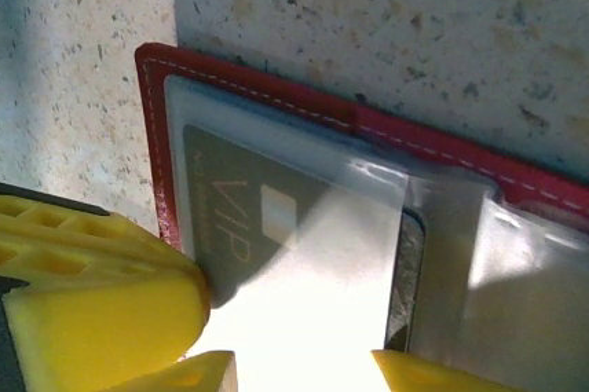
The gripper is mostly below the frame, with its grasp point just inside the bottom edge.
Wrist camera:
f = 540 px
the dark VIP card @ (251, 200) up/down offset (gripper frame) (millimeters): up by 23
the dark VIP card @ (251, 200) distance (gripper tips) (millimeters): 33
